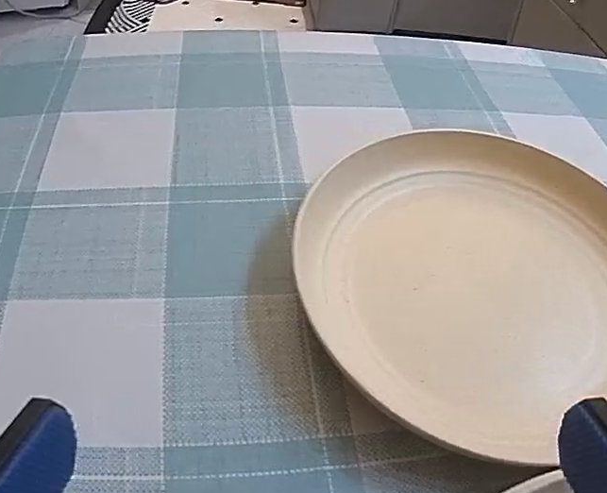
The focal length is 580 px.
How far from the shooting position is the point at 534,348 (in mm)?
248

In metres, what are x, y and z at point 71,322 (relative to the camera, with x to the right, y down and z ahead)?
(-0.103, 0.034, 0.241)

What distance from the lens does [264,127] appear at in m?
0.35

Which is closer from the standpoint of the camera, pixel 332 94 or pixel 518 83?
pixel 332 94

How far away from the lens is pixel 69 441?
0.343 ft

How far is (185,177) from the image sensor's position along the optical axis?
313 mm

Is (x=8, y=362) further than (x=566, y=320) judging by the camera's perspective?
No

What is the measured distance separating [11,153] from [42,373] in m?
0.16

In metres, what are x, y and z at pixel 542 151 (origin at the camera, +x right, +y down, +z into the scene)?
(0.137, -0.054, 0.310)

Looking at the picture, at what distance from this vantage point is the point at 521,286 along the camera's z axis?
0.892 ft

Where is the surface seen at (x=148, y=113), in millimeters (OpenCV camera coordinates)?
(-98, -83, 351)

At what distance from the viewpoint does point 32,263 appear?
261 millimetres

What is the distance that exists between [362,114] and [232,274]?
0.513 ft

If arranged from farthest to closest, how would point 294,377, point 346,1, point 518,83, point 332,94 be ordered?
point 346,1
point 518,83
point 332,94
point 294,377

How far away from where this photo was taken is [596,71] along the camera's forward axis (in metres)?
0.46

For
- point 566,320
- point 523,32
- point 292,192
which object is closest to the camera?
point 566,320

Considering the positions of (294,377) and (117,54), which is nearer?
(294,377)

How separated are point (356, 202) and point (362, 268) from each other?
3.9 centimetres

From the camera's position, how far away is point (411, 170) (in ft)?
1.01

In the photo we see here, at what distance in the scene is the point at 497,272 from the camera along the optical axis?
10.88 inches

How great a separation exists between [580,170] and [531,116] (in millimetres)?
102

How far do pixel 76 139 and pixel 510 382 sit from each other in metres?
0.28

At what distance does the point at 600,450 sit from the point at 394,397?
0.440 ft
